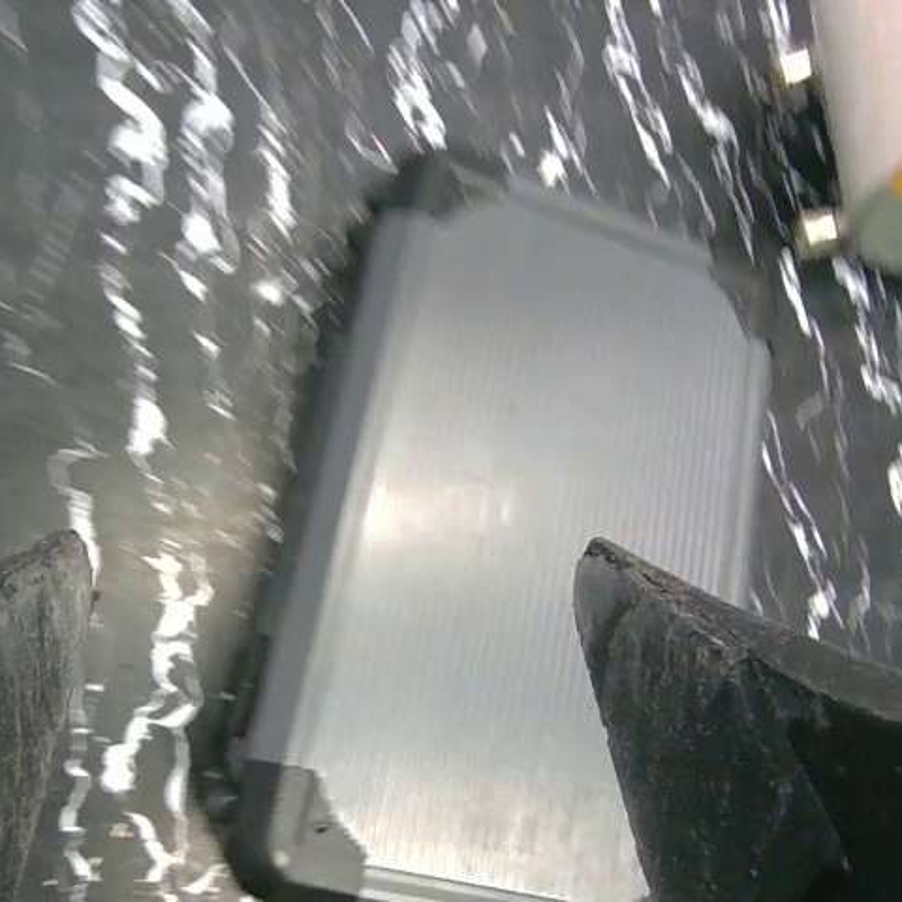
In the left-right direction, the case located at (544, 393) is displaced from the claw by 9.0 cm to the right.
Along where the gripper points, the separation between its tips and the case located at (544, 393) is 16.8 cm.
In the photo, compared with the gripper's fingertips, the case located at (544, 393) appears higher.
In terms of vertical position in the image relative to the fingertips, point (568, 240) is further up.
